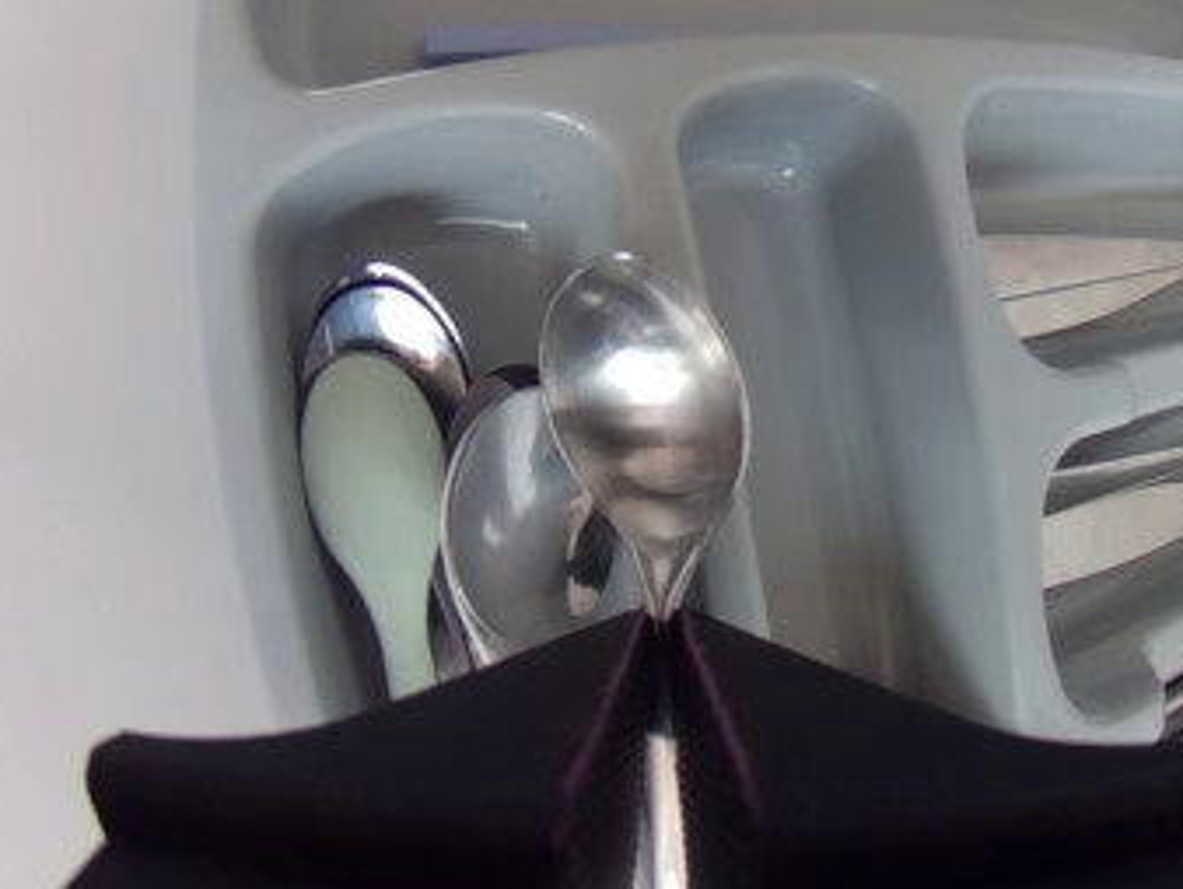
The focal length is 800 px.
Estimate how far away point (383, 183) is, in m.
0.120
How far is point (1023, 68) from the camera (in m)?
0.130
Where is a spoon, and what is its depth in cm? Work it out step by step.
Pixel: (645, 390)
Endpoints: (577, 274), (715, 526)
Apparent size = √((715 − 577)² + (526 − 274)²) = 287 px
Real size ≈ 3.8 cm
Distance = focal length × real size ÷ apparent size = 800 × 3.8 ÷ 287 = 10.6 cm
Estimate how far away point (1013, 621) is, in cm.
12.2
